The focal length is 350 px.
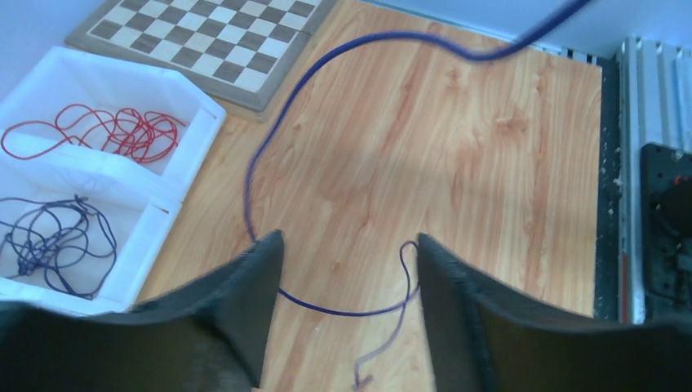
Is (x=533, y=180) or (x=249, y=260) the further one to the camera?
(x=533, y=180)

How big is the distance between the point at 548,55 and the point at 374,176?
13.48 inches

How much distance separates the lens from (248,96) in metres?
0.42

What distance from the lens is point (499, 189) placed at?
1.359 ft

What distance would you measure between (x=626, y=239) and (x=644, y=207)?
45 mm

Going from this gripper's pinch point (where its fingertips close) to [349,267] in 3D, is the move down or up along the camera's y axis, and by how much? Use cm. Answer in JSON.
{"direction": "down", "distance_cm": 5.3}

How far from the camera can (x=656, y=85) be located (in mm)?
499

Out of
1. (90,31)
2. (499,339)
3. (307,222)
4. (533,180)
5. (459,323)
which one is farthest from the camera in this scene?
(90,31)

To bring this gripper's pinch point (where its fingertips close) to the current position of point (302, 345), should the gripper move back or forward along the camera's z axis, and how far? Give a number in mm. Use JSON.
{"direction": "forward", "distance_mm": 179}

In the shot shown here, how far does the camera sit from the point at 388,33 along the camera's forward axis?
51.2cm

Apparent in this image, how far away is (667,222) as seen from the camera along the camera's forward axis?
38.5cm

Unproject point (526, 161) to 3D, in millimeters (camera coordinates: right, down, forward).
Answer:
(215, -47, 434)

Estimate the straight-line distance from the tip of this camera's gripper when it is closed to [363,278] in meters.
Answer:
0.22

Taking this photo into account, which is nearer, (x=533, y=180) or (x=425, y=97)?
(x=533, y=180)

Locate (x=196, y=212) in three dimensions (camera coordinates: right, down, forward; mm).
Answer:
(-170, 15, 382)

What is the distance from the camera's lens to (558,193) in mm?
415

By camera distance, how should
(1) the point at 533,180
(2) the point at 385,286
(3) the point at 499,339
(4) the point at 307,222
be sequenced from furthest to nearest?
(1) the point at 533,180
(4) the point at 307,222
(2) the point at 385,286
(3) the point at 499,339

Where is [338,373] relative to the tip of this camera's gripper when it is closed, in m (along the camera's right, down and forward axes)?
(-0.011, 0.141, 0.170)

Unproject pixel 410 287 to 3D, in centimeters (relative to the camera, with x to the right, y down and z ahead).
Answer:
(5.9, 8.9, 35.8)

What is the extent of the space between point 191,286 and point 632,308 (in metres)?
0.43

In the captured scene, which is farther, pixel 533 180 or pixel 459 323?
pixel 533 180

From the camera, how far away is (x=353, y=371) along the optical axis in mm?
321

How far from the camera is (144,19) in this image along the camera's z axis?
0.48 m

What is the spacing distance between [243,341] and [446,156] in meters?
0.38

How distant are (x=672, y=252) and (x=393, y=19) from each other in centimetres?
46.5

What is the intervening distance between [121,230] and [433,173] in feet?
1.14

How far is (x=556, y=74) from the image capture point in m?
0.50
